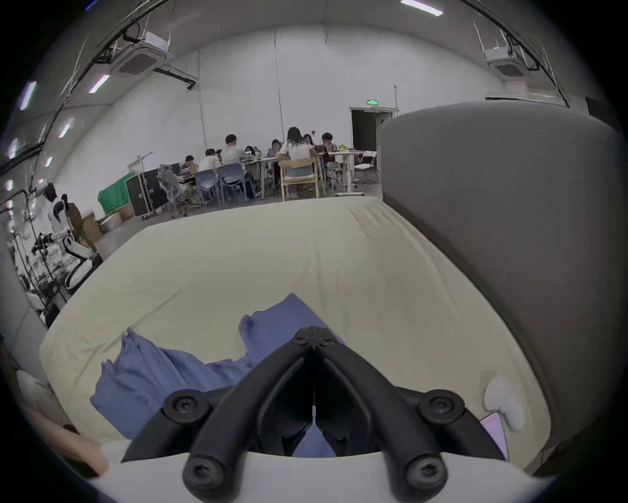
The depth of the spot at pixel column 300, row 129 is 4.80 m.
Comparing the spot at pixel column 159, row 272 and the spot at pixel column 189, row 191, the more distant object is the spot at pixel column 189, row 191.
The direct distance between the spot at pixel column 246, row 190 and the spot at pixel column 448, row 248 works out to 3.42 m.
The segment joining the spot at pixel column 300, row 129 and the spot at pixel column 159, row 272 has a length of 5.63 m.
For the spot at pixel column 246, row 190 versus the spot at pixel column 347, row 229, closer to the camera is the spot at pixel column 347, row 229.
